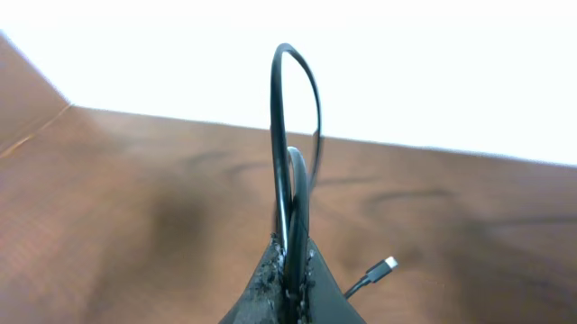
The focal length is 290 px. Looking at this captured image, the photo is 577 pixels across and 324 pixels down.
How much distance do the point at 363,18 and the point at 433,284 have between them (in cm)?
26.6

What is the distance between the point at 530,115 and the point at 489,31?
0.331 feet

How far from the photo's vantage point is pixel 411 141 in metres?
0.38

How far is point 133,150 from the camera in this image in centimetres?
55.5

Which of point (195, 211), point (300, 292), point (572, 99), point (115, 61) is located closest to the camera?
point (300, 292)

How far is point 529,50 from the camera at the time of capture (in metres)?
0.25

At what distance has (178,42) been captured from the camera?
1.405 ft

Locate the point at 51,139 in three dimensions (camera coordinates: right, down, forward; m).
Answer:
(-0.550, -0.051, 0.681)

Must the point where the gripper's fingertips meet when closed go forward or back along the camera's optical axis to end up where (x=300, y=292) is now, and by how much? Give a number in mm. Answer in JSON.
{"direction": "back", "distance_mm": 29}

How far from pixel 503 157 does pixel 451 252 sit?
14.0cm

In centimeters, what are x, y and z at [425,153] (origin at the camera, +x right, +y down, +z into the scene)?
(17.8, -0.9, 37.4)

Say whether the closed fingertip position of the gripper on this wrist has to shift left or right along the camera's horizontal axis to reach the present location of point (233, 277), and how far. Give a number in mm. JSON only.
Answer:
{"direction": "left", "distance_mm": 59}

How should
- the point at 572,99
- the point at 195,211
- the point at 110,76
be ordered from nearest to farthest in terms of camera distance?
the point at 572,99
the point at 195,211
the point at 110,76

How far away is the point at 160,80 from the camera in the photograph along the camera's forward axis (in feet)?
1.69

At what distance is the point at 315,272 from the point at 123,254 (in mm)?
404

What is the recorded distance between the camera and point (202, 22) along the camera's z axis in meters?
0.38

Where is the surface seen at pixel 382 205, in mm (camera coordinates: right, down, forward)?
(112, 52, 339)

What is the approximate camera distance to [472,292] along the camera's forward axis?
25.8 cm

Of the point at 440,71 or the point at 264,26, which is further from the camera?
the point at 264,26

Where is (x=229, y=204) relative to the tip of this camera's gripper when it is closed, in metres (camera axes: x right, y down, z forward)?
(-0.077, 0.026, 0.307)

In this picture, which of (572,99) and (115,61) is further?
(115,61)

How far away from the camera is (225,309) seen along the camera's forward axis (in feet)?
1.01

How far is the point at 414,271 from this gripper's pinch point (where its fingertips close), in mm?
237

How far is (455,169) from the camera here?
346 millimetres

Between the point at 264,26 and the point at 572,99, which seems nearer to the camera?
the point at 572,99

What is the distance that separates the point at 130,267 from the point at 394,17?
421mm

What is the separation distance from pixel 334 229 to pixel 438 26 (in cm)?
23.0
